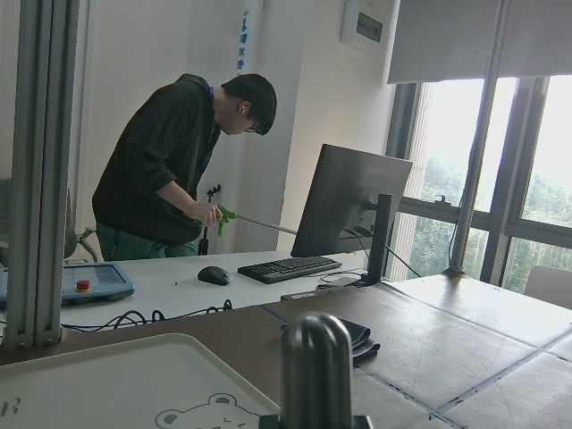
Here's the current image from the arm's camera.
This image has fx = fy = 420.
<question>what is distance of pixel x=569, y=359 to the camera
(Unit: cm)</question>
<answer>77.3 cm</answer>
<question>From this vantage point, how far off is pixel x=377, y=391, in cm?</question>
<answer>58.0 cm</answer>
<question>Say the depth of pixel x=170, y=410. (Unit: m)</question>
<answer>0.475 m</answer>
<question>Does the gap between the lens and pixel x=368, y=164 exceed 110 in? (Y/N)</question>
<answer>N</answer>
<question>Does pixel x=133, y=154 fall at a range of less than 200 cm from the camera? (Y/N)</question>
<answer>Y</answer>
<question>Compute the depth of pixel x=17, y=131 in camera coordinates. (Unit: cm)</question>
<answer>51.2 cm</answer>
